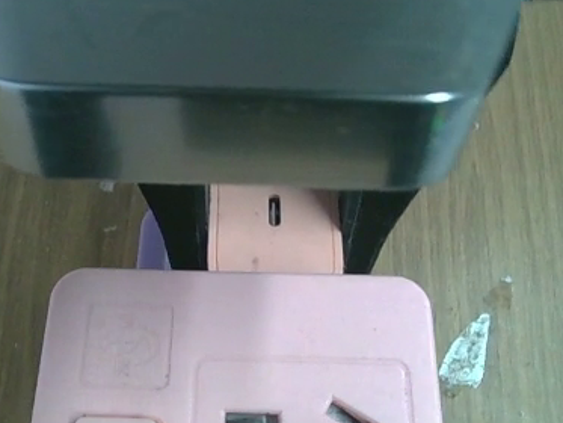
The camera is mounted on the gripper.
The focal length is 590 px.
| distance from camera to point (346, 179) | 51 mm. |
| point (459, 302) distance to camera | 201 mm. |
| point (53, 367) distance from viewpoint | 81 mm. |
| depth reading for point (458, 337) | 196 mm. |
| est. distance point (346, 179) to point (459, 302) | 163 mm. |
| point (547, 336) z distance from camera | 199 mm. |
| nearer item, point (100, 358) vs point (426, 253) | Point (100, 358). |
